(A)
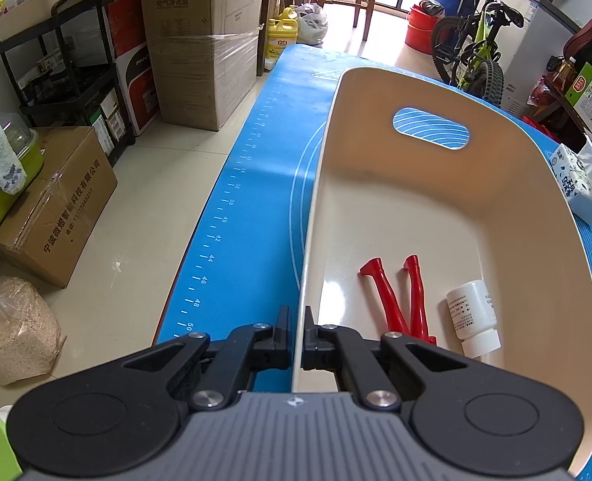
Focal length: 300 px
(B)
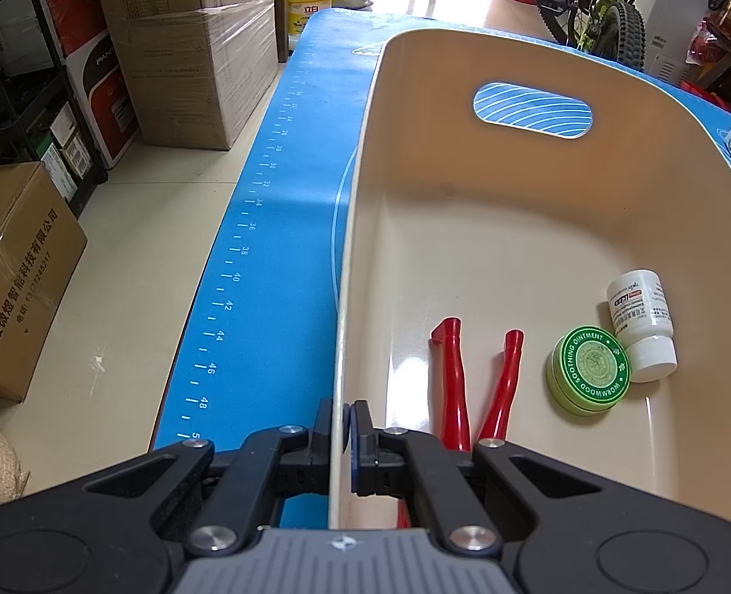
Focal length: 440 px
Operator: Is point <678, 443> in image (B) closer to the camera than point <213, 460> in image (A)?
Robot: no
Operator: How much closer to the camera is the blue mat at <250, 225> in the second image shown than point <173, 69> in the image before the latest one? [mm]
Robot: 483
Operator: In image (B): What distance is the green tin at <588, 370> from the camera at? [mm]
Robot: 213
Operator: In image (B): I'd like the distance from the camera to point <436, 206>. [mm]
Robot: 283
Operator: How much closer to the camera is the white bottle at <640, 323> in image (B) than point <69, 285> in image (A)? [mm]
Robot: 407
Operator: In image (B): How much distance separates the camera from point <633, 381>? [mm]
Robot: 223
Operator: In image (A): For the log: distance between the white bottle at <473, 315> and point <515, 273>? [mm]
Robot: 66
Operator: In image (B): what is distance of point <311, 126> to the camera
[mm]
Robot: 332
